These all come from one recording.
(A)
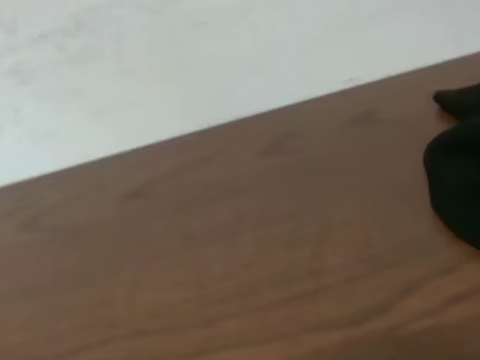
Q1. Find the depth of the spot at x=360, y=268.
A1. ~362 mm

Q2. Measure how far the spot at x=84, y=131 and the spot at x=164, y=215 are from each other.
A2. ~177 mm

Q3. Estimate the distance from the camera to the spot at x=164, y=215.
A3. ~488 mm

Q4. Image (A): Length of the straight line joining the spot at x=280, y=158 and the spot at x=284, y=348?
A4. ~222 mm

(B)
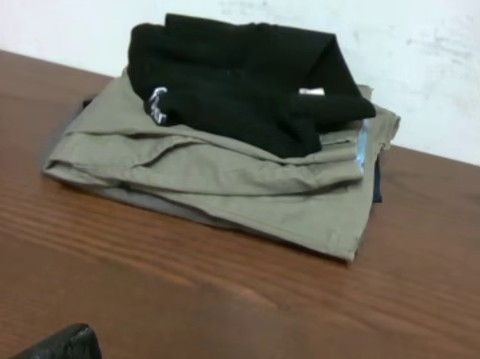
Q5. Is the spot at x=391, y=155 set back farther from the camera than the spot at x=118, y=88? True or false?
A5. true

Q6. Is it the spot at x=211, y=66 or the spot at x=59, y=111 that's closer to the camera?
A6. the spot at x=211, y=66

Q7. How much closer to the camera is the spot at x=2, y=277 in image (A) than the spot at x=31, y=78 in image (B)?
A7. 138 mm

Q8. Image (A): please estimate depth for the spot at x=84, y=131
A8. ~611 mm

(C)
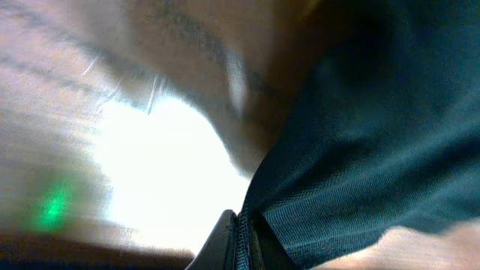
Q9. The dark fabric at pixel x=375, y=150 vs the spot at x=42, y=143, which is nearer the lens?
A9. the spot at x=42, y=143

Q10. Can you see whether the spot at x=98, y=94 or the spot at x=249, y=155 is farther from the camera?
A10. the spot at x=249, y=155

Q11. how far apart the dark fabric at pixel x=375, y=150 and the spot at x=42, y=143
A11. ~149 mm

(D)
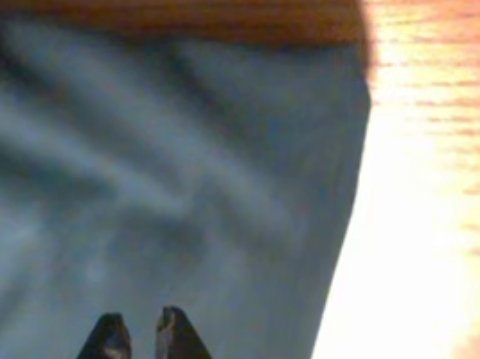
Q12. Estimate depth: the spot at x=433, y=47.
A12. ~156 mm

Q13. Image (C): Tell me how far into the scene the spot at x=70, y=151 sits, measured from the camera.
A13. ~101 mm

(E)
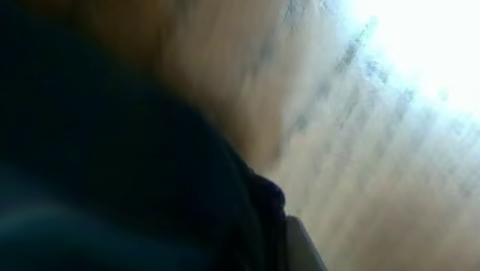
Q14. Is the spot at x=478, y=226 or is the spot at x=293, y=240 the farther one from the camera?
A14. the spot at x=478, y=226

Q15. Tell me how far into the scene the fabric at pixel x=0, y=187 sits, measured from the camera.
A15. ~87 mm

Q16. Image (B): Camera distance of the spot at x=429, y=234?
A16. ~416 mm

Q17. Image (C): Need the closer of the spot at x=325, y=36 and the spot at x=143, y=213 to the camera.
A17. the spot at x=325, y=36

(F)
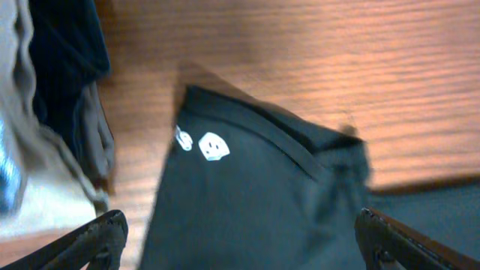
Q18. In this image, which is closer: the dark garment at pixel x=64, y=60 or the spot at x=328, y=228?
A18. the dark garment at pixel x=64, y=60

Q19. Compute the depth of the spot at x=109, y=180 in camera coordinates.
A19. ~161 mm

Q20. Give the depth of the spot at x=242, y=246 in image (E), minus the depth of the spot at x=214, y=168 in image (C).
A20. -32 mm

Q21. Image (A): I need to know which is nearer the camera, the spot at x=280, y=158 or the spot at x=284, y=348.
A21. the spot at x=284, y=348

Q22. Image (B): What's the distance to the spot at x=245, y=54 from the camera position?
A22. ~471 mm

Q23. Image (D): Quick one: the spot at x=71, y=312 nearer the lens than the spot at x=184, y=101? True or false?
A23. false

